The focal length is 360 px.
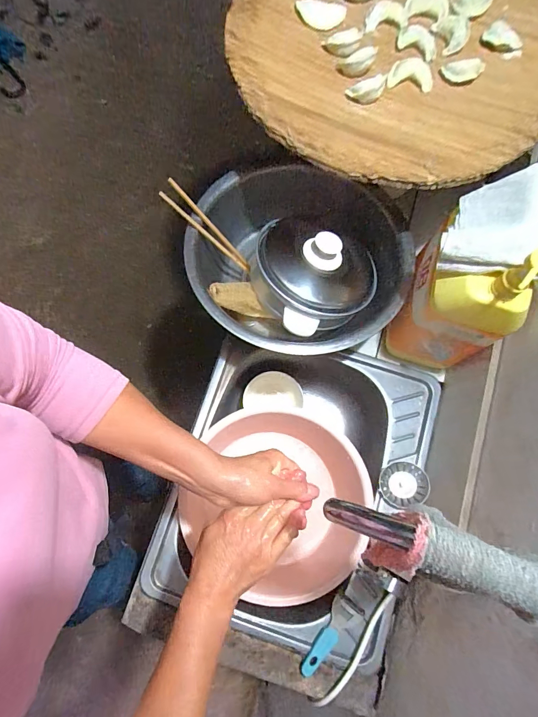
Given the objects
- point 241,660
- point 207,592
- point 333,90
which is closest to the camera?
point 207,592

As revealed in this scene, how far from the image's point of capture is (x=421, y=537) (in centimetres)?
24.6

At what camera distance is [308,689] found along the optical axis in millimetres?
512

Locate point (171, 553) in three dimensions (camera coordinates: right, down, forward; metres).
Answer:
(-0.167, 0.335, 0.557)

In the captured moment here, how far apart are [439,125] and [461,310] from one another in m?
0.293

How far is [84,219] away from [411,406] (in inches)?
26.30

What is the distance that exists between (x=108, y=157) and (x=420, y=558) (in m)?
0.668

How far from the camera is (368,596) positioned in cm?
57.1

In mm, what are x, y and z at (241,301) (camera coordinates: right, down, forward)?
(-53, -92, 656)

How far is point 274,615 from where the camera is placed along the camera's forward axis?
1.807 feet

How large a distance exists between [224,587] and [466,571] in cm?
24.8

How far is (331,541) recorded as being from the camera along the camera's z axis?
2.042 feet

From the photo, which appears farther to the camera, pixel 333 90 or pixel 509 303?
pixel 333 90

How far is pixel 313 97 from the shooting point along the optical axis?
622 millimetres

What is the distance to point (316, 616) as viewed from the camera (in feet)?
1.815

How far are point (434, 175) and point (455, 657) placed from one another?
642 mm

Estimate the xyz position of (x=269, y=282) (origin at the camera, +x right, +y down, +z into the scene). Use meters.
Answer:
(-0.005, -0.116, 0.620)

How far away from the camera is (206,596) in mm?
356

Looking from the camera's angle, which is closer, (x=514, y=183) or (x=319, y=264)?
(x=514, y=183)

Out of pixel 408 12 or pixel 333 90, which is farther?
pixel 408 12

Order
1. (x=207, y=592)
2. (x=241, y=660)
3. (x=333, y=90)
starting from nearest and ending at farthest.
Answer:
(x=207, y=592), (x=241, y=660), (x=333, y=90)

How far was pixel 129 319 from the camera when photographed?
28.56 inches

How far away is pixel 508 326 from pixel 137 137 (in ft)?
2.012
